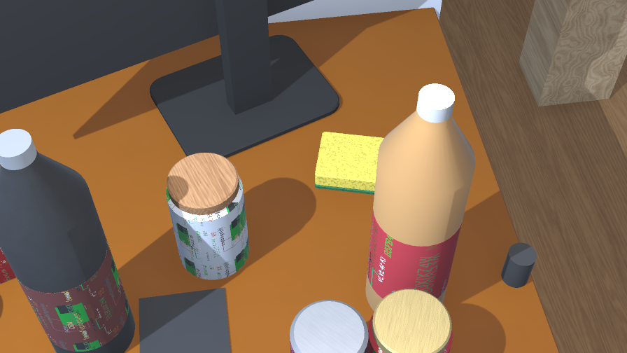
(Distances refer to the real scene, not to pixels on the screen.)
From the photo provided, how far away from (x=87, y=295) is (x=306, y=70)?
49.0 centimetres

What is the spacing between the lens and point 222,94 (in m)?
1.105

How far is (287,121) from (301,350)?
15.41 inches

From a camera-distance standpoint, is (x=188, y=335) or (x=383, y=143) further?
(x=188, y=335)

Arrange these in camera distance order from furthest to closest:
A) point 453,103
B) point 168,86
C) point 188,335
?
point 168,86, point 188,335, point 453,103

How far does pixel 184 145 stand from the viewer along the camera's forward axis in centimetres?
104.8

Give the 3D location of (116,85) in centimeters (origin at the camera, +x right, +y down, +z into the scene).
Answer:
(-27.0, -12.4, 112.9)

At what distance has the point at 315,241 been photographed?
96.8 cm

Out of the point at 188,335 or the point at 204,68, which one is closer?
the point at 188,335

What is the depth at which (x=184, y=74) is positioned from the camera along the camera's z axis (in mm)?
1129

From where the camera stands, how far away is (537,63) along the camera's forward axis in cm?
214.2

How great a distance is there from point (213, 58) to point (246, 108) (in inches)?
4.42

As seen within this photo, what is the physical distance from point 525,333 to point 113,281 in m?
0.440

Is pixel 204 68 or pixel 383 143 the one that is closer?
pixel 383 143

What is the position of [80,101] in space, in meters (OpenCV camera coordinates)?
(-0.314, -0.101, 1.111)

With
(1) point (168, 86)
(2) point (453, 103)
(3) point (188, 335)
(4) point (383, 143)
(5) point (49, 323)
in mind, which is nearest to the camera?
(2) point (453, 103)

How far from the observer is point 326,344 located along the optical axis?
76.3 centimetres

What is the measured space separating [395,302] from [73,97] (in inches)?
22.13

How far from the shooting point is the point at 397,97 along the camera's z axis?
3.659 feet

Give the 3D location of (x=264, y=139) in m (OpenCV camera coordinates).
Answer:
(-0.063, -0.048, 1.057)

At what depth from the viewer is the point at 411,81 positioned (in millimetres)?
1134

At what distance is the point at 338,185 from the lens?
100.6 cm

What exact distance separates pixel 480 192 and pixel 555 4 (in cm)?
113.2
